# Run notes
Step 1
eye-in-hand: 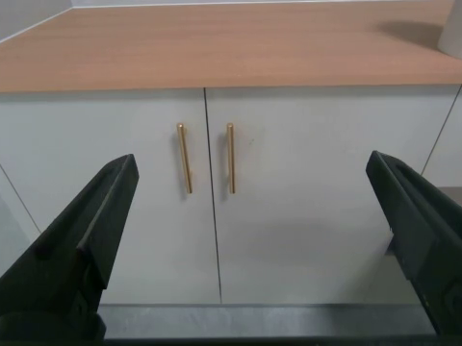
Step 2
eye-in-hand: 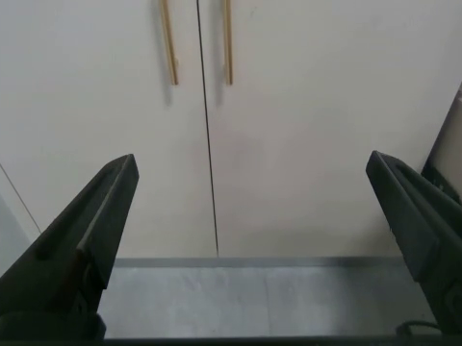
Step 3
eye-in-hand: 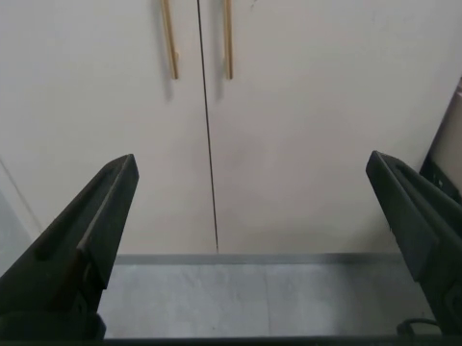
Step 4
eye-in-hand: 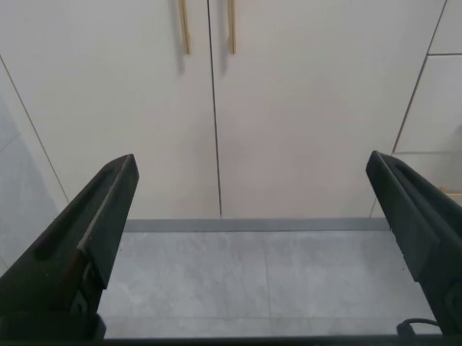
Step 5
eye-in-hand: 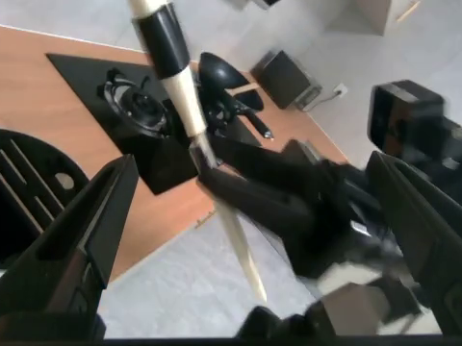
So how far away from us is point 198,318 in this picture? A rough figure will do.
61 in.
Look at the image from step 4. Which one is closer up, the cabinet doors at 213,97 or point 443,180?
The cabinet doors at 213,97.
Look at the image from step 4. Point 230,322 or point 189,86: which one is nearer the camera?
Point 189,86.
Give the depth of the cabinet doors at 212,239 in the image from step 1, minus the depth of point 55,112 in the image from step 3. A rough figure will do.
8 in.
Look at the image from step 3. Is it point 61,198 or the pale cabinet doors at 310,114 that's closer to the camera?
The pale cabinet doors at 310,114.
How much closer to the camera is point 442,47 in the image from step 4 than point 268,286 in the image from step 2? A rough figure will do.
10 in.
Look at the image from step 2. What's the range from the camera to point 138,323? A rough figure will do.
30 in.
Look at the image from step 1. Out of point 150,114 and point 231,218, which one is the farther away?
Point 231,218.
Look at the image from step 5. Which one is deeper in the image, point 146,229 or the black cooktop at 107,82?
The black cooktop at 107,82.
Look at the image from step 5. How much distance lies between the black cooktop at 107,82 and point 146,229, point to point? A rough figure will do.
15 in.
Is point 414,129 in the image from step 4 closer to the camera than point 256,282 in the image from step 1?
Yes.
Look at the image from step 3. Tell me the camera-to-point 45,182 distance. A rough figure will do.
24 in.
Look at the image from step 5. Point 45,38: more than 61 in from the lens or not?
No.
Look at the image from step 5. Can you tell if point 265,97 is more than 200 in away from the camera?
No.
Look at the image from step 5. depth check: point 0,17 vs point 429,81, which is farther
Point 429,81.
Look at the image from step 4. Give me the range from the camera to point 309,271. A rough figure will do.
34 in.
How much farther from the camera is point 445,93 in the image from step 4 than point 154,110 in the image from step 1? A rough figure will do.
6 in.
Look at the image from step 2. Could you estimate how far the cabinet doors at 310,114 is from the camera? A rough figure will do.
20 in.
